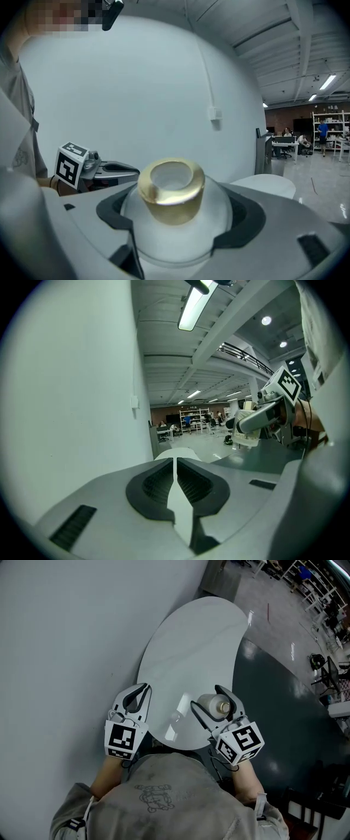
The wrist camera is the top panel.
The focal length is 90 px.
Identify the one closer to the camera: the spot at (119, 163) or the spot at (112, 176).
The spot at (112, 176).
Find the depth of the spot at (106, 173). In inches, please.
6.9 inches.
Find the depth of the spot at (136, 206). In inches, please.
2.8 inches.
